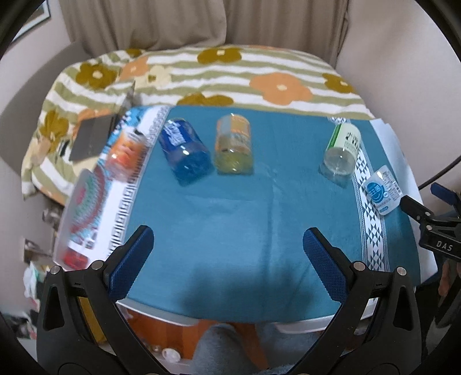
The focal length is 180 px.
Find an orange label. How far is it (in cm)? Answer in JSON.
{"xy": [232, 144], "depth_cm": 24.9}
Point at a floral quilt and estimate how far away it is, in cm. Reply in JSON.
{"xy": [277, 83], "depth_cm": 73.5}
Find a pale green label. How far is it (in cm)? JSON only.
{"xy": [341, 151], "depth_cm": 24.5}
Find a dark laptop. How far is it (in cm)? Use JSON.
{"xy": [95, 135], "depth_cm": 60.2}
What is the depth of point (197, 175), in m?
0.286
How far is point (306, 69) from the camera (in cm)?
83.2
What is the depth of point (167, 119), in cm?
36.1
